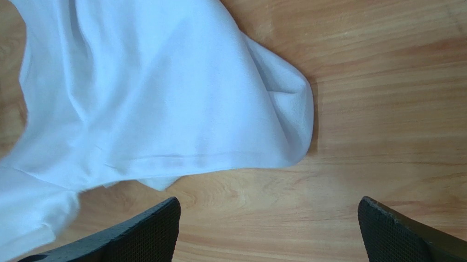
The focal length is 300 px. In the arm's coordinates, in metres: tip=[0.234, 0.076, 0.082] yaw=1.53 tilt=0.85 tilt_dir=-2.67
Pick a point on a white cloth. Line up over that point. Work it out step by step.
White cloth: at (163, 100)
Spot straight below the gripper: (323, 174)
Error right in the picture ≈ -0.135 m
Error up in the picture ≈ 0.056 m
Picture right, in the arm's axes = (cos(yaw), sin(yaw)) = (cos(1.53), sin(1.53)) = (0.041, 0.999)
Picture up, in the arm's axes = (-sin(yaw), cos(yaw)) = (-0.999, 0.041)
Move = error right × picture right + error up × picture up = -0.135 × (0.041, 0.999) + 0.056 × (-0.999, 0.041) = (-0.061, -0.133) m
Goal = tip + move = (0.234, 0.076) + (-0.061, -0.133) = (0.173, -0.057) m
Length of the move = √((-0.061)² + (-0.133)²) = 0.146 m
Lined up before the move (within 0.02 m)? 0.146 ≥ 0.02, so no
